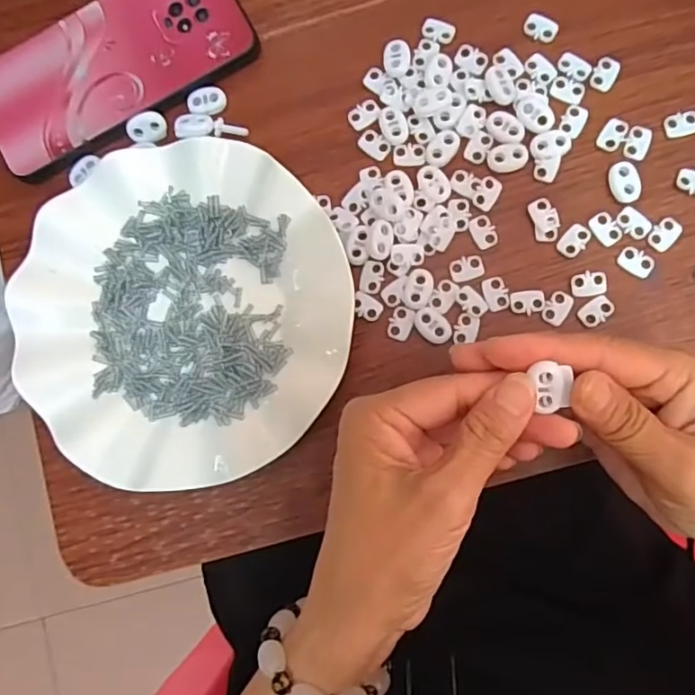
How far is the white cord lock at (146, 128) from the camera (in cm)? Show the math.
Endpoints: (125, 128), (167, 128)
Actual size ≈ 2.5 cm
Size in pixels = 167 - 125 = 42 px
Focal length ≈ 580 px
Depth = focal length × actual size / size in pixels = 580 × 2.5 / 42 = 34.5 cm
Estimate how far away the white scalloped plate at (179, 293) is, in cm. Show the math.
Endpoints: (183, 139), (183, 491)
Actual size ≈ 19.6 cm
Size in pixels = 491 - 139 = 352 px
Depth = focal length × actual size / size in pixels = 580 × 19.6 / 352 = 32.3 cm
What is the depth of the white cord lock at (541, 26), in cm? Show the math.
Endpoints: (524, 21), (556, 36)
Actual size ≈ 2.0 cm
Size in pixels = √((556 - 524)² + (36 - 21)²) = 35 px
Depth = focal length × actual size / size in pixels = 580 × 2.0 / 35 = 33.1 cm
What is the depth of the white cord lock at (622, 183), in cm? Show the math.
Endpoints: (624, 160), (624, 204)
Actual size ≈ 2.5 cm
Size in pixels = 204 - 160 = 44 px
Depth = focal length × actual size / size in pixels = 580 × 2.5 / 44 = 33.0 cm
